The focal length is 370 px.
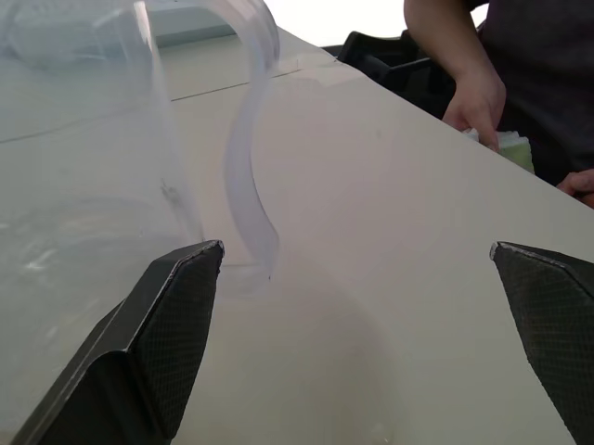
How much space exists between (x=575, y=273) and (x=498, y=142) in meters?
0.46

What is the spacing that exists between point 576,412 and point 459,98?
1.621 ft

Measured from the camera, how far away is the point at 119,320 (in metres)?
0.06

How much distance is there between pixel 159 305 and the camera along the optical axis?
64 millimetres

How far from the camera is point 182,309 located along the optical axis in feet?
0.23

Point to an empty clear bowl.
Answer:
(112, 158)

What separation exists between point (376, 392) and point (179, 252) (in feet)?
0.25

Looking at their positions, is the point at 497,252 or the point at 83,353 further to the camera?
the point at 497,252

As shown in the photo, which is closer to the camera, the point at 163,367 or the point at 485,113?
the point at 163,367

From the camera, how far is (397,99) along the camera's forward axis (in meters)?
0.30

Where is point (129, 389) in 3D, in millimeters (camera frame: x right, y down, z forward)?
(-26, 27, 58)

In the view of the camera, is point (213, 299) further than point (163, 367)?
Yes

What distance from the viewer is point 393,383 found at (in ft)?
0.39

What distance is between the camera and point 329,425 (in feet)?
0.33

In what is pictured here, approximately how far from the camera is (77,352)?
0.186 ft

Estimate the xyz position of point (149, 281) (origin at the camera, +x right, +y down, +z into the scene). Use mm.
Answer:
(-28, 11, 70)

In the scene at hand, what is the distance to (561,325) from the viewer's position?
71mm

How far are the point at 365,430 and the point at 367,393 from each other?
0.01m
